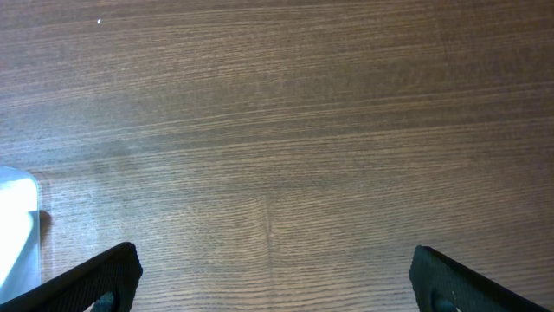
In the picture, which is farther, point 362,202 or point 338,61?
point 338,61

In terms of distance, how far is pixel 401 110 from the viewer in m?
0.236

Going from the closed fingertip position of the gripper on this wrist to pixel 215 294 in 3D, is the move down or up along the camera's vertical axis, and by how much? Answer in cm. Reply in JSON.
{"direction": "down", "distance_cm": 7.2}

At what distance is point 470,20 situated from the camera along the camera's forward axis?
249 millimetres

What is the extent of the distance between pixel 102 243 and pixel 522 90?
0.370m

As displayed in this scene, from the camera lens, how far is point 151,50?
0.828 feet

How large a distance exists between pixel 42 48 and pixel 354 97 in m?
0.286

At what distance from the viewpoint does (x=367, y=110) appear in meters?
0.236

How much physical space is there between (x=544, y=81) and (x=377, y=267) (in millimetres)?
212

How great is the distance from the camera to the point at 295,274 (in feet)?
0.705

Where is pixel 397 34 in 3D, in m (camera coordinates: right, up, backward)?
(0.110, 0.107, -0.248)

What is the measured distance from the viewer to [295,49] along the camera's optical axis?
248 millimetres

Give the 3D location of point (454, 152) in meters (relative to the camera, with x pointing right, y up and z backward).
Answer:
(0.147, 0.002, -0.228)

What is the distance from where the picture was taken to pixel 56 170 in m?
0.235

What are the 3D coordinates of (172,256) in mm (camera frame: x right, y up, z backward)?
(-80, -80, -220)

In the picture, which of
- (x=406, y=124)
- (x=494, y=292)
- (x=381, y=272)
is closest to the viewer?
(x=494, y=292)

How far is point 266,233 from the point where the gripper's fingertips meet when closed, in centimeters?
12.9

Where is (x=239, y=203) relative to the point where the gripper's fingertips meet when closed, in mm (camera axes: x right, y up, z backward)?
(-28, -4, -131)

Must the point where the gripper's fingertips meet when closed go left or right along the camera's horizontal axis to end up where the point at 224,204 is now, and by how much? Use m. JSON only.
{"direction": "left", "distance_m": 0.040}

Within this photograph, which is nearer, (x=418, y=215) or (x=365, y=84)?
(x=418, y=215)

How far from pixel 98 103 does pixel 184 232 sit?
0.137 metres

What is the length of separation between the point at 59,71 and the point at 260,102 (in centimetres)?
18.6

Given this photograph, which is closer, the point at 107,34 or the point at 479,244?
the point at 479,244

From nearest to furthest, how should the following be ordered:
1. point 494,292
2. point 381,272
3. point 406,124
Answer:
point 494,292 < point 381,272 < point 406,124

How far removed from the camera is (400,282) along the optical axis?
0.211m

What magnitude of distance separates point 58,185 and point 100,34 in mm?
141

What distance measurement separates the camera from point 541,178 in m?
0.222
